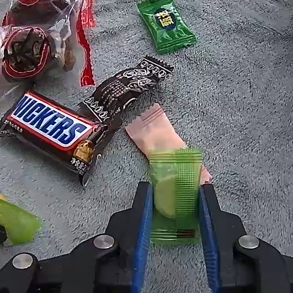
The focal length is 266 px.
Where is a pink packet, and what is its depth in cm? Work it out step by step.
Location: (155, 129)
Edges: (138, 147), (172, 124)
Apparent span = sqrt((172 - 138)^2 + (147 - 124)^2) = 41 px
Actual span: about 2.1 cm
Distance from the camera = focal length * actual span / apparent span = 266 * 2.1 / 41 = 13.6 cm
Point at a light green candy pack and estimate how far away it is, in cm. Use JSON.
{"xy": [175, 192], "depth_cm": 12.0}
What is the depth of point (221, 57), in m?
0.154
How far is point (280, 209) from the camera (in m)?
0.124
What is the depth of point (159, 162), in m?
0.126
